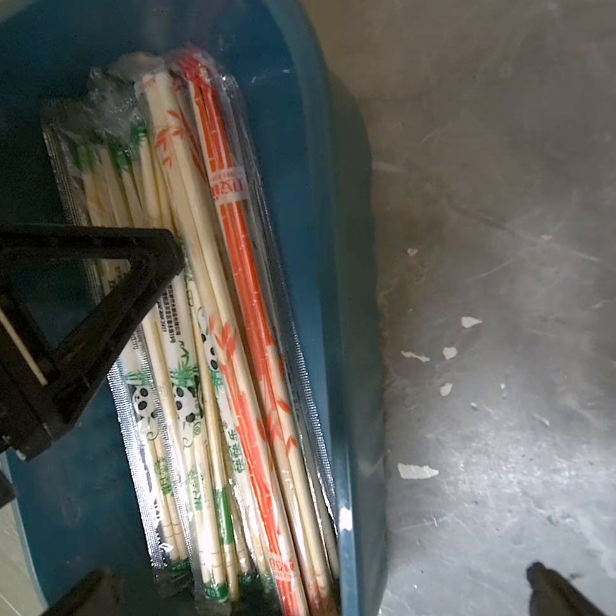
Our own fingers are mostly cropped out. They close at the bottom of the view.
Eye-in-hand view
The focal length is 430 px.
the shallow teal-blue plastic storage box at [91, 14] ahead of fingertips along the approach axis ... 4.1 in
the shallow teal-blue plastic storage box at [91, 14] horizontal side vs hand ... left
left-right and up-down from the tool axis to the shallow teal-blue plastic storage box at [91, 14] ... left 2.8 in, up 4.6 in
